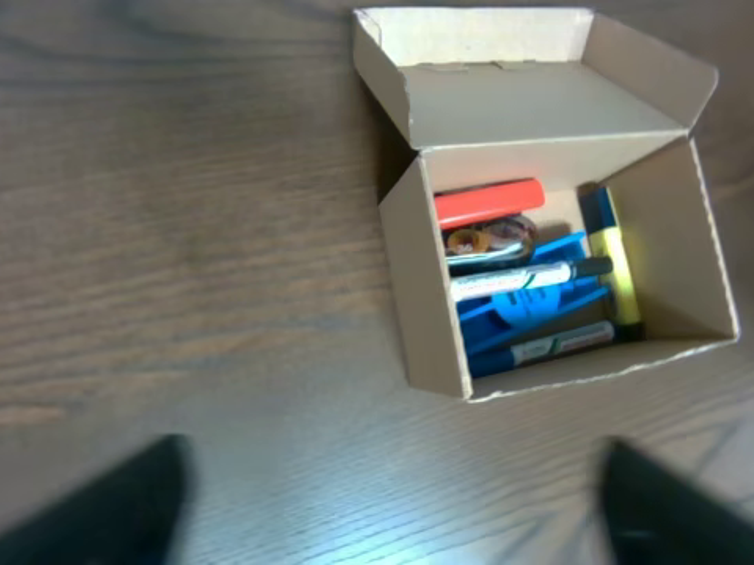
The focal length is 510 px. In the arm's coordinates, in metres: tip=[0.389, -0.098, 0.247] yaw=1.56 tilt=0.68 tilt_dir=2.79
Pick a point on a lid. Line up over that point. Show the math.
Lid: at (484, 76)
Going straight down, the gripper lands at: (285, 399)
Gap right in the image ~ 0.131 m
Gap up in the image ~ 0.236 m
Image right, in the arm's axes = (cos(yaw), sin(yaw)) = (cos(1.56), sin(1.56)) = (0.011, 1.000)
Image up, in the arm's axes = (-sin(yaw), cos(yaw)) = (-1.000, 0.011)
Move = gap right * image right + gap up * image up = 0.131 * (0.011, 1.000) + 0.236 * (-1.000, 0.011) = (-0.235, 0.134) m
Goal = tip + move = (0.389, -0.098) + (-0.235, 0.134) = (0.154, 0.036) m
Distance to move = sqrt((-0.235)**2 + 0.134**2) = 0.271 m
Lined up already (within 0.02 m)? 0.271 >= 0.02, so no
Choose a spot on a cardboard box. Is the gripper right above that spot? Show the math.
Cardboard box: at (536, 93)
Going straight down, the gripper lands at: (285, 399)
Gap right in the image ~ 0.160 m
Gap up in the image ~ 0.214 m
Image right, in the arm's axes = (cos(yaw), sin(yaw)) = (cos(1.56), sin(1.56)) = (0.011, 1.000)
Image up, in the arm's axes = (-sin(yaw), cos(yaw)) = (-1.000, 0.011)
Move = gap right * image right + gap up * image up = 0.160 * (0.011, 1.000) + 0.214 * (-1.000, 0.011) = (-0.212, 0.162) m
Goal = tip + move = (0.389, -0.098) + (-0.212, 0.162) = (0.177, 0.064) m
Distance to move = sqrt((-0.212)**2 + 0.162**2) = 0.267 m
Lined up (within 0.02 m)? 0.267 >= 0.02, so no
